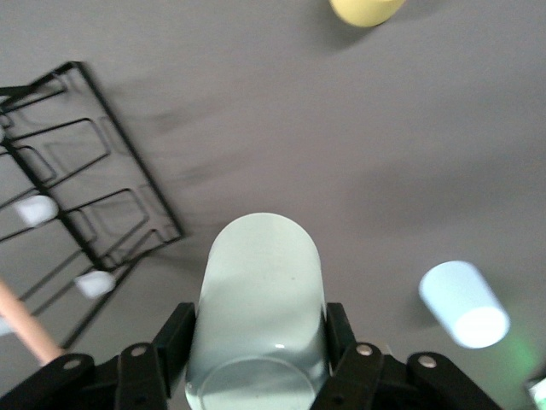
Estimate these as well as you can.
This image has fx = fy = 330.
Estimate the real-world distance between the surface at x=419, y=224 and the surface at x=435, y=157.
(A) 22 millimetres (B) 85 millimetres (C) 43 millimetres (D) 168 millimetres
(B) 85 millimetres
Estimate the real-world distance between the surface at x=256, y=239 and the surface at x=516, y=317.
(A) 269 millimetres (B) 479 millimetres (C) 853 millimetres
(B) 479 millimetres
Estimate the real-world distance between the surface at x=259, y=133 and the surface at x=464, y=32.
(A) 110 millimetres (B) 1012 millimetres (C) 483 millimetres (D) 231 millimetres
(D) 231 millimetres
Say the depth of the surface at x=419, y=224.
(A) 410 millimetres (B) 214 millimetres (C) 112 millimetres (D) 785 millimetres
(A) 410 millimetres
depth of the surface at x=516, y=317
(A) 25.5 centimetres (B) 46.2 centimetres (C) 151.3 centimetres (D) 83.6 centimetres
(B) 46.2 centimetres
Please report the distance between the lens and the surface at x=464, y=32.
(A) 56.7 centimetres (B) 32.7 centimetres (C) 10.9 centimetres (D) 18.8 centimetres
(B) 32.7 centimetres
